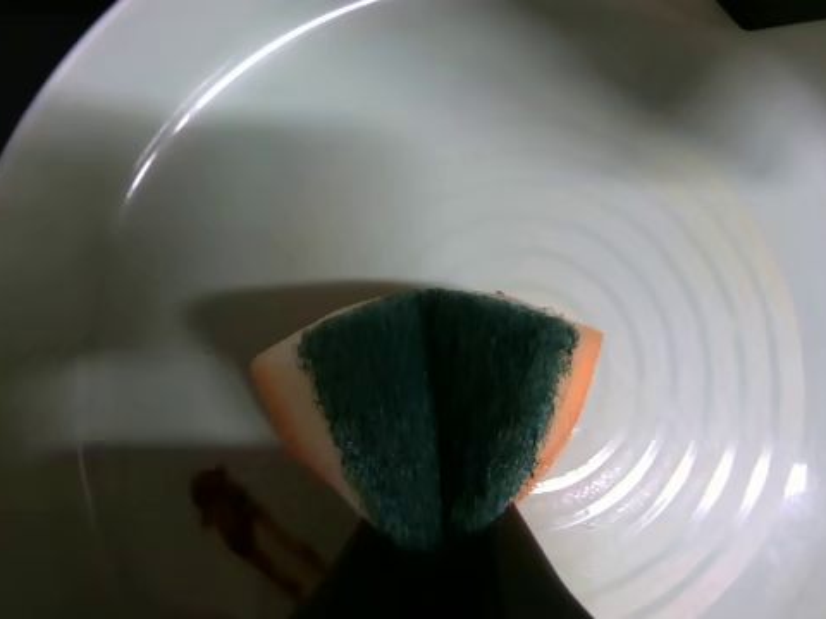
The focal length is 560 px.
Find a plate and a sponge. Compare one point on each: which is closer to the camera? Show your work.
Plate: at (635, 164), depth ≈ 12.6 cm
Sponge: at (425, 389), depth ≈ 8.4 cm
Depths: 8.4 < 12.6
Closer to the camera: sponge
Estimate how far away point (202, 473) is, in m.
0.105
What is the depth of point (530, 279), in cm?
11.9
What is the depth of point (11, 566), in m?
0.092
